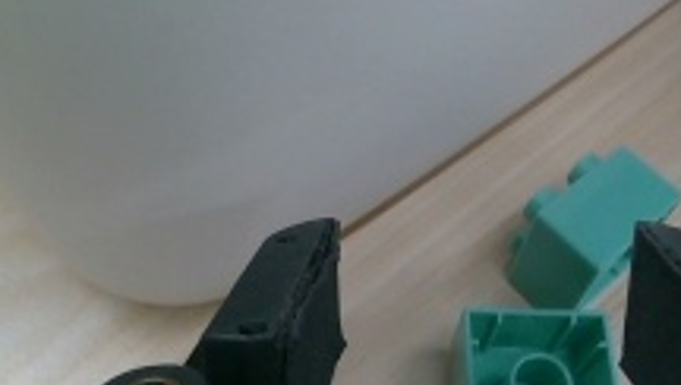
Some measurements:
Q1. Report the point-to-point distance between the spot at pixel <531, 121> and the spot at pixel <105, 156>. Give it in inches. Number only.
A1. 5.1

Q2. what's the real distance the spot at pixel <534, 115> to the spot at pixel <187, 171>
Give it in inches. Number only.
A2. 4.8

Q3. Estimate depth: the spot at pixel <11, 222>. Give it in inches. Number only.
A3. 7.0

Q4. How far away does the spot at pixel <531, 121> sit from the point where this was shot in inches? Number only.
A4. 7.9

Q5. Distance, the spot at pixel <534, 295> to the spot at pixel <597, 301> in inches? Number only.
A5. 0.7

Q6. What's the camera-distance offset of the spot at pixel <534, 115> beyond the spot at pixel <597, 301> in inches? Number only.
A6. 1.4

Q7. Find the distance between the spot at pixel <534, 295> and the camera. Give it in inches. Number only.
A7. 6.4

